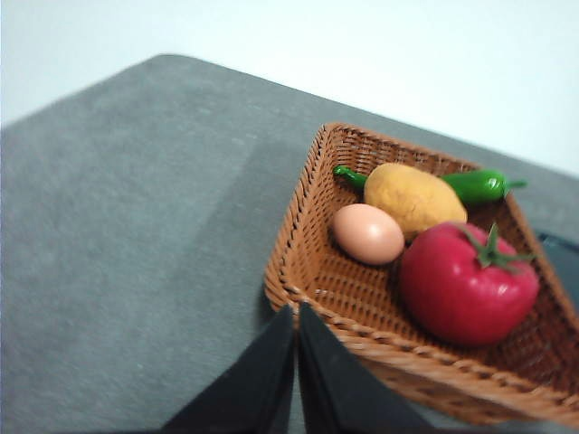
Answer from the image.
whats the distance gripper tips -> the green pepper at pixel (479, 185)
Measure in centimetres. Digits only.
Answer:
31.8
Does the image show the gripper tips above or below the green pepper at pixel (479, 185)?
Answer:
below
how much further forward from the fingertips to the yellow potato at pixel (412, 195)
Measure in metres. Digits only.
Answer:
0.220
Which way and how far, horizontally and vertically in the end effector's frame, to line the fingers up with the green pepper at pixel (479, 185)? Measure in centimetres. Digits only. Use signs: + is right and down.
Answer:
[16.9, 3.6]
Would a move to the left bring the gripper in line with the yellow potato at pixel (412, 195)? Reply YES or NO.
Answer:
NO
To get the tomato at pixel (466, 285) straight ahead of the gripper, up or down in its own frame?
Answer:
down
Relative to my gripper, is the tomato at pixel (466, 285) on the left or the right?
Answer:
right
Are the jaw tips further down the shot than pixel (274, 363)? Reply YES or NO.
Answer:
NO
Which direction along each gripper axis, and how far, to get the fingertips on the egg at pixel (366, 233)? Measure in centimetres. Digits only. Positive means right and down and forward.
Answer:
[5.2, 4.9, 18.1]
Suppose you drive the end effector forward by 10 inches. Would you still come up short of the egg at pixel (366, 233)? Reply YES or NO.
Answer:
NO
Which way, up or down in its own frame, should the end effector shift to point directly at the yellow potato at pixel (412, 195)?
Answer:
down
